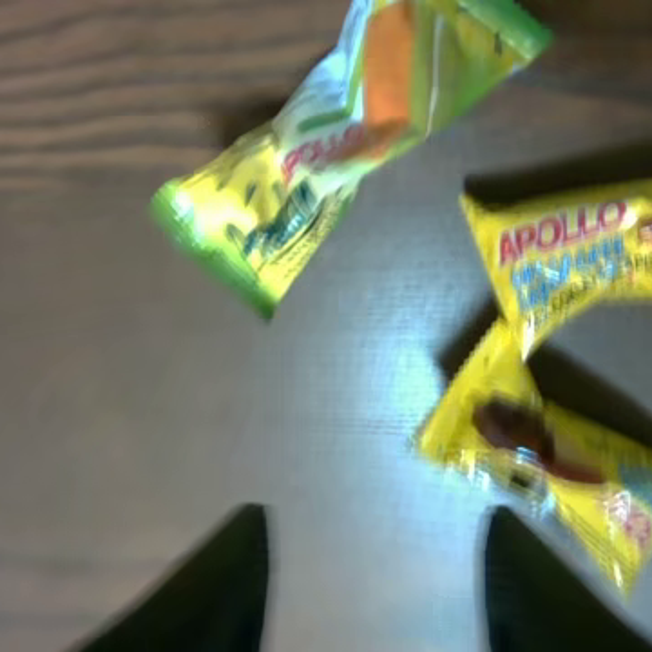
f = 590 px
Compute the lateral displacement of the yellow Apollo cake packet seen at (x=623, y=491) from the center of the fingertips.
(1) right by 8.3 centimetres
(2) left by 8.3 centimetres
(1) right by 8.3 centimetres
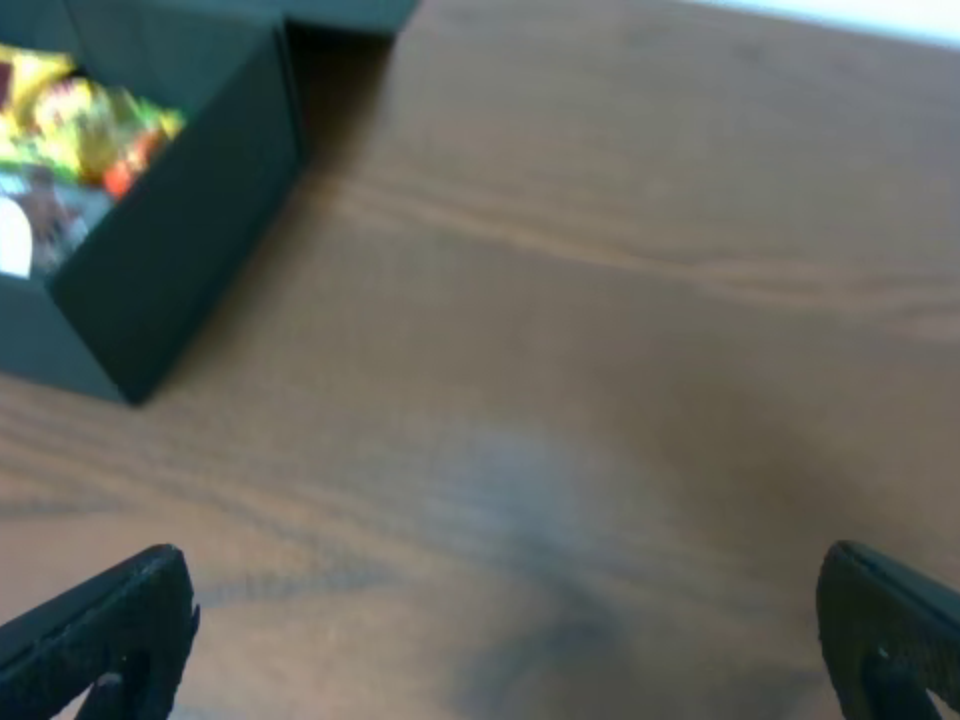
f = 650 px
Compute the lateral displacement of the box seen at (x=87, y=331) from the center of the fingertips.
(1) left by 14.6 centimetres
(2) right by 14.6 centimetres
(1) left by 14.6 centimetres
